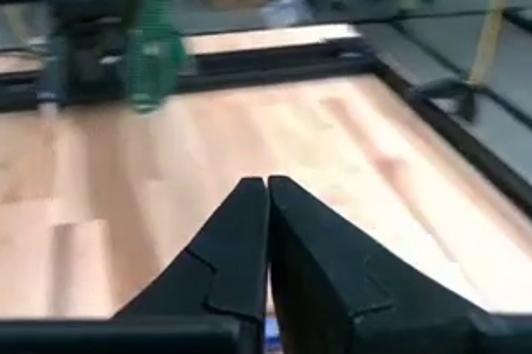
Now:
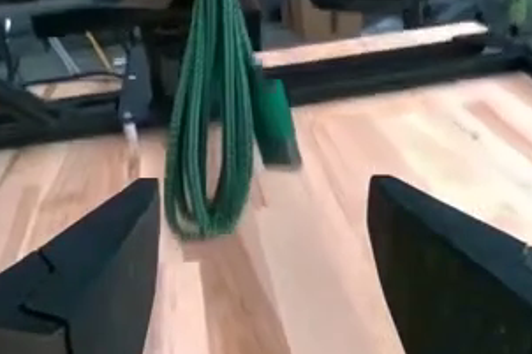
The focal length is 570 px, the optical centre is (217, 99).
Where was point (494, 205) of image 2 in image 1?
[328, 184]
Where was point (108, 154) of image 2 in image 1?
[27, 127]
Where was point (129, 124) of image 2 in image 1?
[48, 103]
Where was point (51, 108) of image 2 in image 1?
out of view
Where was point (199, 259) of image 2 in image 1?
[102, 218]
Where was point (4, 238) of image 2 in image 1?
out of view
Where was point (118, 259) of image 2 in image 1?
on the gripper
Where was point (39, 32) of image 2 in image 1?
out of view
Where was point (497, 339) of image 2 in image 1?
on the gripper
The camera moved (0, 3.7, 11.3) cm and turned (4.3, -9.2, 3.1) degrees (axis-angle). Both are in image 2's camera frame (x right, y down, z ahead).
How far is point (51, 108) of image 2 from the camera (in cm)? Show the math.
Match in image 1: out of view, so can't triangulate
Depth by eye ≈ 58.1 cm
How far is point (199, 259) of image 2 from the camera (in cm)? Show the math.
Match in image 1: (102, 218)
Lens distortion: small
Corrected for the turn = (102, 218) rotated by (-4.3, 9.2, -3.1) degrees = (201, 264)
Disparity in y = 264 − 259 = 5 px, too small to triangulate
Depth by eye ≈ 38.2 cm
